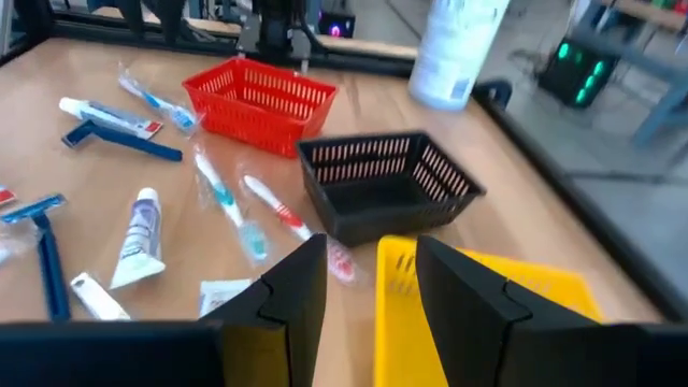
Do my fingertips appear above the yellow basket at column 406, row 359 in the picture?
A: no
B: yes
B
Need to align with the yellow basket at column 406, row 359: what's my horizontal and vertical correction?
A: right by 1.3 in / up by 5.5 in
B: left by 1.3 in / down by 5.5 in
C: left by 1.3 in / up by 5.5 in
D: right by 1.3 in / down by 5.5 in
D
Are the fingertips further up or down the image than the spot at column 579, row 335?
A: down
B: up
B
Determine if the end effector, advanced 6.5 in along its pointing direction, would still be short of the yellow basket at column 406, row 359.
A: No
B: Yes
A
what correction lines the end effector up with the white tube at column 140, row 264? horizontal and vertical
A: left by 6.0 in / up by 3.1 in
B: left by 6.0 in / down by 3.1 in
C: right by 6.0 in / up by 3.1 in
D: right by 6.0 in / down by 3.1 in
B
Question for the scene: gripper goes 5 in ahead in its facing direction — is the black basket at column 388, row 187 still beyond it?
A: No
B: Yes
B
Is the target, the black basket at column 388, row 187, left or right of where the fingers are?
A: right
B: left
A
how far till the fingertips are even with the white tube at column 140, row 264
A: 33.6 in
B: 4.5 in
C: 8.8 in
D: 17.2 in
B
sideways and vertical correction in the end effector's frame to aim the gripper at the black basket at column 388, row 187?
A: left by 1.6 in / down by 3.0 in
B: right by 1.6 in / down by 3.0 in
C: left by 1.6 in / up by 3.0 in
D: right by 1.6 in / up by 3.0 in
B
